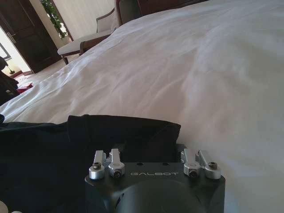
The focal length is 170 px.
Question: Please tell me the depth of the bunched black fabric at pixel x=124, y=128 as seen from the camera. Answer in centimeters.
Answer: Roughly 21.3 cm.

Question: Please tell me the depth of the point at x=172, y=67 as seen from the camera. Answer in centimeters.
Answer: Roughly 37.4 cm.

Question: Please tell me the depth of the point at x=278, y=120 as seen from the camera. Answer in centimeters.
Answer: Roughly 18.8 cm.

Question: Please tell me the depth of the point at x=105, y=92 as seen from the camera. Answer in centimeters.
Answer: Roughly 39.3 cm.

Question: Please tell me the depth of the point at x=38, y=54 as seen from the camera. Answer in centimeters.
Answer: Roughly 428.9 cm.

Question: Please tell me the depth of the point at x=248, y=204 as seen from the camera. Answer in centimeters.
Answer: Roughly 14.2 cm.

